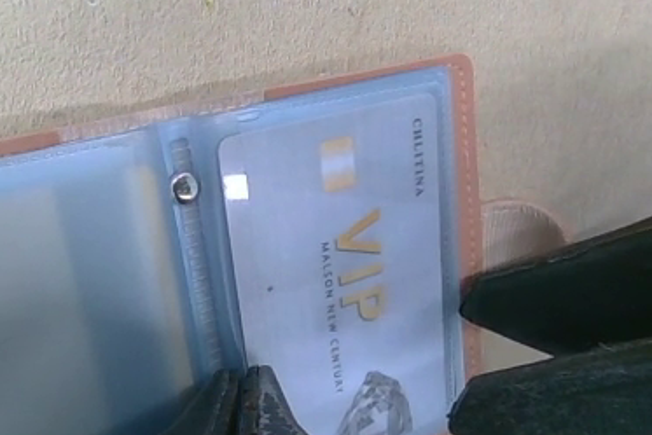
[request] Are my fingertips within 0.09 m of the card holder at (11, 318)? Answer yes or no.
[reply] Yes.
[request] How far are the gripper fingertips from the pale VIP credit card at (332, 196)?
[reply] 0.045 m.
